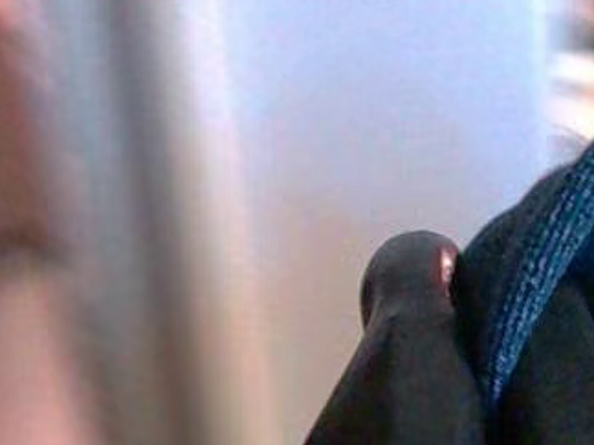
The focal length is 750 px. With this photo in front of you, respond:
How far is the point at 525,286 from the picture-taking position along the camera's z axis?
0.216 ft

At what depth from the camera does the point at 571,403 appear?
0.191 ft

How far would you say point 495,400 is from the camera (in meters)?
0.06

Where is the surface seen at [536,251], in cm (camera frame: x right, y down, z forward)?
(2.2, 0.3, 6.7)

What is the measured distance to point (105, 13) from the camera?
27.8 cm

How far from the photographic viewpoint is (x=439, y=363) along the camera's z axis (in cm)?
6.3

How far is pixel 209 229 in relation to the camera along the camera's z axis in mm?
288

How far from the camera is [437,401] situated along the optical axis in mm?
60

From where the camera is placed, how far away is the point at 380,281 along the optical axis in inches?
3.10

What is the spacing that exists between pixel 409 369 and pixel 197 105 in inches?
8.96

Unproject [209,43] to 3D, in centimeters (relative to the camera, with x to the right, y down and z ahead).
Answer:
(-3.0, -6.4, 27.2)

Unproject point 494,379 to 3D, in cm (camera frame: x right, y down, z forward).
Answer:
(1.7, 1.4, 6.4)

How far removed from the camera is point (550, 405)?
0.192ft
